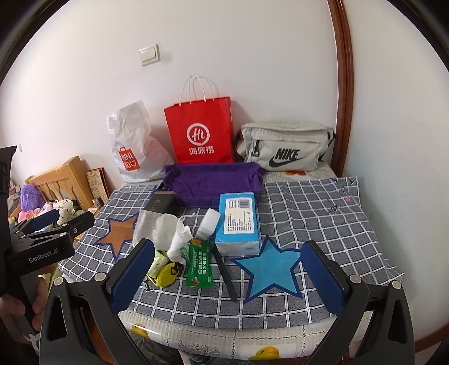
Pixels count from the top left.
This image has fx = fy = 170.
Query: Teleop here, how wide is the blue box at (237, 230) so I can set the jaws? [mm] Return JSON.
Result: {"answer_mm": 87}
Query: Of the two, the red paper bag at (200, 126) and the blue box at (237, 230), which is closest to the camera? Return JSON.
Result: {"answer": "blue box"}
